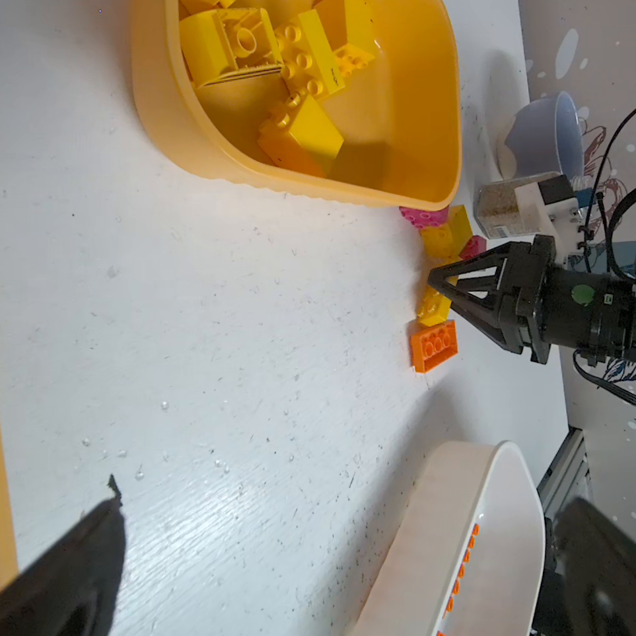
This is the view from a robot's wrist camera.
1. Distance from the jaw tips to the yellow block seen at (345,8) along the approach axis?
roughly 0.284 metres
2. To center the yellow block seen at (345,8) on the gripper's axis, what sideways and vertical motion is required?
right: 0.007 metres, up: 0.097 metres
